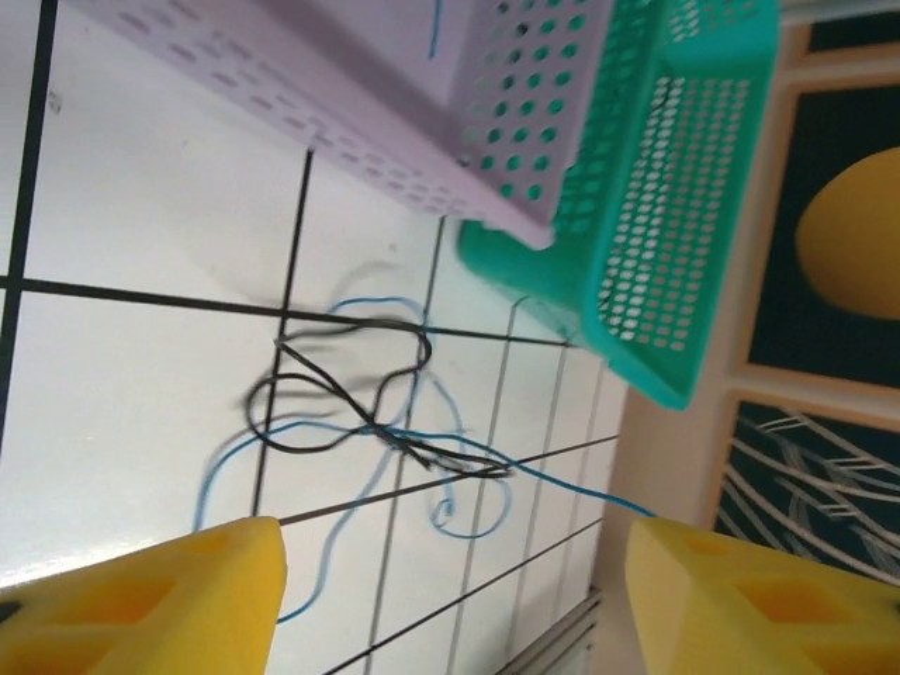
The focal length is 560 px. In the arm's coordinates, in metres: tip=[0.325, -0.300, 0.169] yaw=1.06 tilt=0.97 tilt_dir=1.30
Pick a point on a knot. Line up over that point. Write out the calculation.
Knot: at (383, 428)
Going straight down, the gripper lands at: (66, 374)
Gap right in the picture ≈ 0.146 m
Gap up in the picture ≈ -0.071 m
Picture right, in the arm's axes = (cos(yaw), sin(yaw)) = (cos(1.06), sin(1.06)) = (0.489, 0.872)
Picture up, in the arm's axes = (-sin(yaw), cos(yaw)) = (-0.872, 0.489)
Move = gap right × picture right + gap up × picture up = 0.146 × (0.489, 0.872) + (-0.071) × (-0.872, 0.489) = (0.133, 0.093) m
Goal = tip + move = (0.325, -0.300) + (0.133, 0.093) = (0.458, -0.207) m
Length of the move = √(0.133² + 0.093²) = 0.162 m
Already lined up (within 0.02 m)? 0.162 ≥ 0.02, so no
